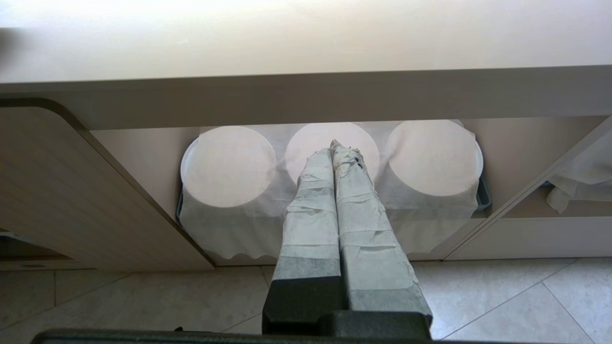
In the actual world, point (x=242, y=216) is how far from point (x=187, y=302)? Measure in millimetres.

543 mm

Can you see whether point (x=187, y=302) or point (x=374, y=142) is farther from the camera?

Point (x=187, y=302)

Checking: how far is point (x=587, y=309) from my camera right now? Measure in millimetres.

1043 mm

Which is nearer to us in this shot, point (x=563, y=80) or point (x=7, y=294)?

Point (x=563, y=80)

